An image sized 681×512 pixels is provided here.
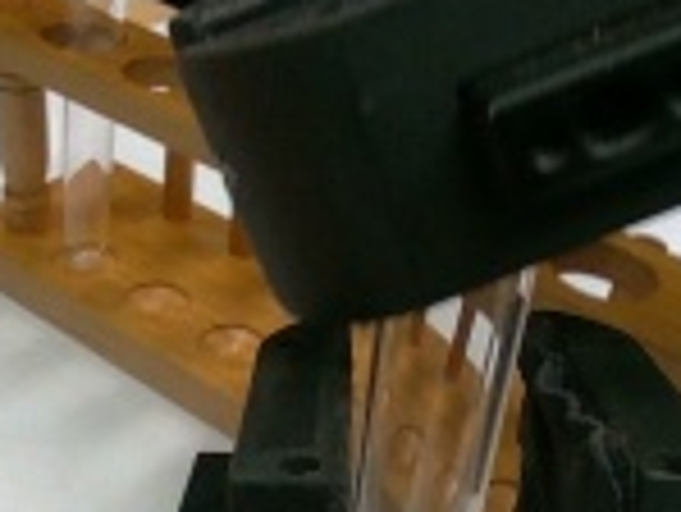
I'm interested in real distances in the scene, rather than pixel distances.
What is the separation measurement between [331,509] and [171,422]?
0.20 meters

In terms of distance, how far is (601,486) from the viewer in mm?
77

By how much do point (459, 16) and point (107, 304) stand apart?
0.23 meters

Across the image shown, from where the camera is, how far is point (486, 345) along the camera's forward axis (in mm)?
84

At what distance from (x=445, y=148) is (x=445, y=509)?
37 millimetres

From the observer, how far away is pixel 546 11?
0.229ft

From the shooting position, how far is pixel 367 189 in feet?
0.23

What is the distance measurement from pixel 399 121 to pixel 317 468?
1.07 inches

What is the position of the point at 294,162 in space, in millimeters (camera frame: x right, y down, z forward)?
(-3, -6, 71)

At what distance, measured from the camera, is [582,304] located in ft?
0.63

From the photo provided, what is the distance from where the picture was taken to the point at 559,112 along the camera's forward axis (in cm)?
6.9

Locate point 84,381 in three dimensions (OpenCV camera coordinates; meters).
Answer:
(-0.073, 0.036, 0.282)

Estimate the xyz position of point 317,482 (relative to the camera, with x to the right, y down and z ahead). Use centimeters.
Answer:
(-0.2, 1.7, 7.4)

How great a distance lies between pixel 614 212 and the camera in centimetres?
7.6

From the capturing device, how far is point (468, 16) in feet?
0.23

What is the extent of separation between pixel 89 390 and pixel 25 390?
0.02 m

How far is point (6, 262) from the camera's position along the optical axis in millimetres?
304
